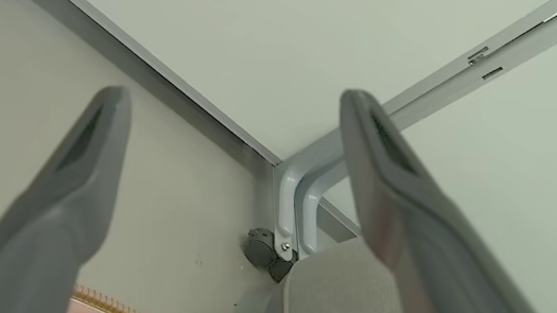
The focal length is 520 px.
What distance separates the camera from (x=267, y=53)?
85.4 centimetres

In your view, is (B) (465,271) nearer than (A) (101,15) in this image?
Yes

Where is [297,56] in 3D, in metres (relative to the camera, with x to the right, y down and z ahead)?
(0.032, -0.165, 0.860)

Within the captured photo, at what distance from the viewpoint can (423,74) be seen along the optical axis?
0.897 metres

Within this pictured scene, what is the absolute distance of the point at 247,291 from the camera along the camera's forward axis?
2.895 feet

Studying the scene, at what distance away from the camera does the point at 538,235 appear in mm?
1189

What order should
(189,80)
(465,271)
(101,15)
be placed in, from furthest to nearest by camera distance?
(189,80) > (101,15) > (465,271)

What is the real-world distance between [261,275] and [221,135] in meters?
0.276

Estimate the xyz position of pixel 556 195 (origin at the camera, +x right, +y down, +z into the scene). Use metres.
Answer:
(0.541, 0.072, 1.105)

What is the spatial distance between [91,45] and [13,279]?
0.852 m

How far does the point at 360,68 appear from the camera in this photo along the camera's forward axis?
2.892 ft

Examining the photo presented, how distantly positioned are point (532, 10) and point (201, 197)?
1.976ft

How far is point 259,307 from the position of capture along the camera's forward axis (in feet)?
2.922

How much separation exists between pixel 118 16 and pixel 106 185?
767 mm

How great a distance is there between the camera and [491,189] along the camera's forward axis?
1090 mm

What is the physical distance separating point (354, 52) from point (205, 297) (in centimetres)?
44.6

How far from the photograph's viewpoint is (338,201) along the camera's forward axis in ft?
3.639

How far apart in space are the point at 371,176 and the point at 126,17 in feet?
2.551

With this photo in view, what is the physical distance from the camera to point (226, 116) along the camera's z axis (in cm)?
94.2

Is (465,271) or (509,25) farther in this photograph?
(509,25)

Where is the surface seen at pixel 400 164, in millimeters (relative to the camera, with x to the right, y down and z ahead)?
(20, 1, 90)

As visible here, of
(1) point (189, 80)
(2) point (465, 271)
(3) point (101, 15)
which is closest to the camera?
(2) point (465, 271)
